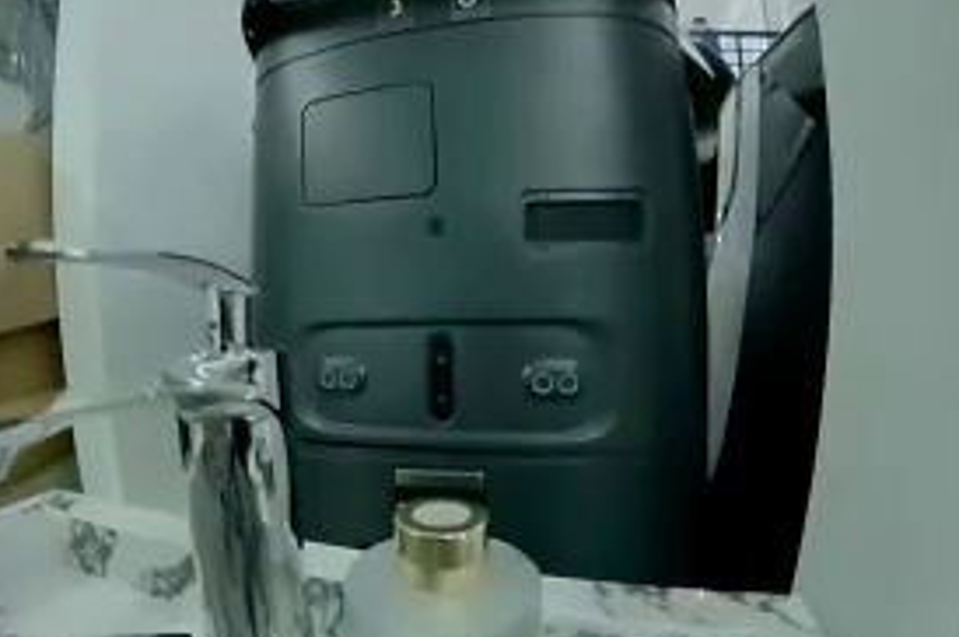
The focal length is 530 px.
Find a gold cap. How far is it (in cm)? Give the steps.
Position in the image: (435, 530)
Opposite edges: (397, 544), (484, 544)
Apparent size = 484 − 397 = 87 px
True size ≈ 2.7 cm
Depth = focal length × true size / apparent size = 530 × 2.7 / 87 = 16.4 cm
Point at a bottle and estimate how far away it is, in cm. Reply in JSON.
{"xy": [446, 607], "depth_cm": 15.2}
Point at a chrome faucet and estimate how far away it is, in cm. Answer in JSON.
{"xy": [218, 386], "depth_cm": 16.9}
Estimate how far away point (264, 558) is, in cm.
18.7
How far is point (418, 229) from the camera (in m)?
0.529
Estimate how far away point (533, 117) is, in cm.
47.9
